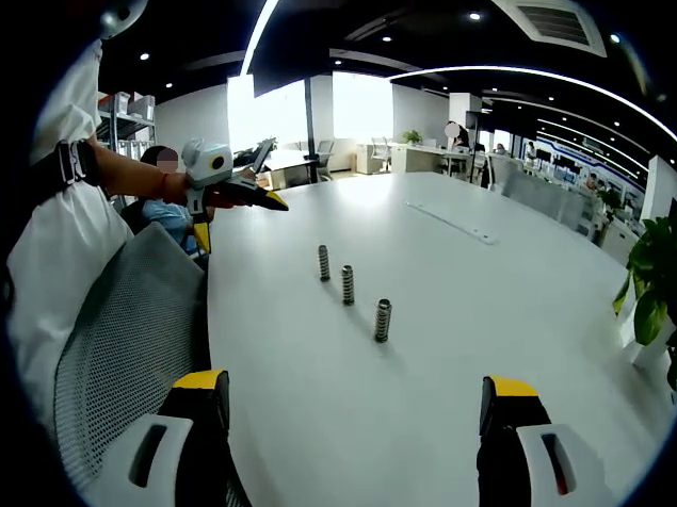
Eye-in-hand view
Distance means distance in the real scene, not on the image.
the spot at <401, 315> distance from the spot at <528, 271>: 31.6 centimeters
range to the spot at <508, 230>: 50.7 centimeters
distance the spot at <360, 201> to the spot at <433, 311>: 47.6 centimeters
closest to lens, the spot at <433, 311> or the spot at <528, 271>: The spot at <433, 311>
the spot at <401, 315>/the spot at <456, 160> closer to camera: The spot at <401, 315>
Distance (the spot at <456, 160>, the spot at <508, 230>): 396.7 centimeters
